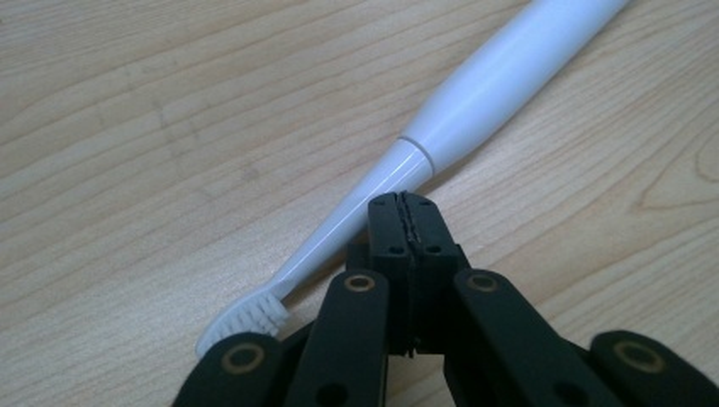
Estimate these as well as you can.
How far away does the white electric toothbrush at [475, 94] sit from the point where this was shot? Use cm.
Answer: 11.9 cm
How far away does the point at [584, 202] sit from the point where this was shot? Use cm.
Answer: 12.7 cm
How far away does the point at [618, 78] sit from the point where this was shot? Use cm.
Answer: 14.4 cm
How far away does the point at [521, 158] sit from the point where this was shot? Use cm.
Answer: 13.1 cm
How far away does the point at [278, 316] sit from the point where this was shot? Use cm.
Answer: 8.8 cm
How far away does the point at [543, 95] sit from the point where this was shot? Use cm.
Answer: 14.0 cm
